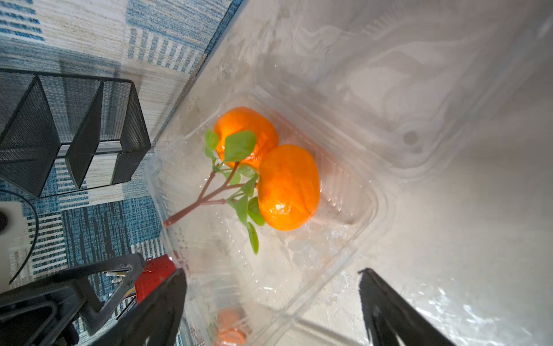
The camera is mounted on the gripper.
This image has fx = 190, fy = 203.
Gripper fingertips — closer to the lid or the orange at (289, 190)?
Measured against the lid and the orange at (289, 190), the gripper tips sit closer to the orange.

